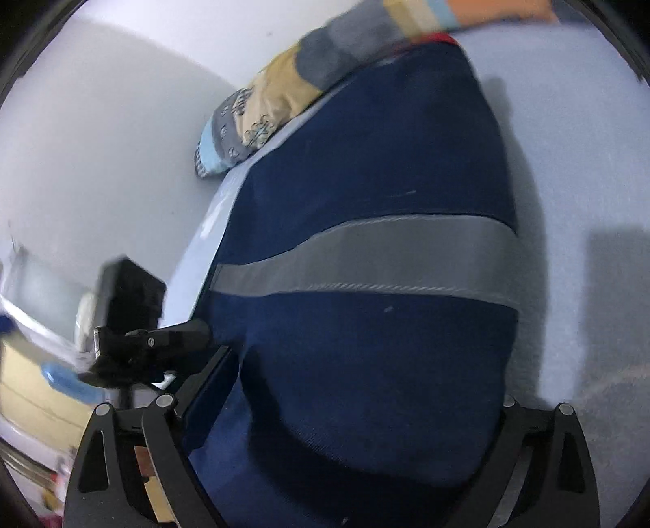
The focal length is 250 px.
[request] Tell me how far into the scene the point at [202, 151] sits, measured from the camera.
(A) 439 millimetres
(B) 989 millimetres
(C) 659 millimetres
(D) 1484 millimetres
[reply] C
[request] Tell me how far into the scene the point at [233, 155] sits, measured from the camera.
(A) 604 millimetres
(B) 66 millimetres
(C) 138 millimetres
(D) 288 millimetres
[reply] A
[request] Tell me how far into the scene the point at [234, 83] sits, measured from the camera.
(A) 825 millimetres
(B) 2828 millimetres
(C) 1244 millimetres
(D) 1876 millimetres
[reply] A
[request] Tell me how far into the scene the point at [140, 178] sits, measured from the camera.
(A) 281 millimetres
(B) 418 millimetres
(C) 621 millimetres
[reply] C
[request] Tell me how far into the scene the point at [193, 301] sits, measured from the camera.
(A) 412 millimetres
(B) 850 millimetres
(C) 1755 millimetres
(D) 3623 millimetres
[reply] A
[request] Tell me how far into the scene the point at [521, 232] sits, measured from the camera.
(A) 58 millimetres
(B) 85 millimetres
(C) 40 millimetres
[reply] B
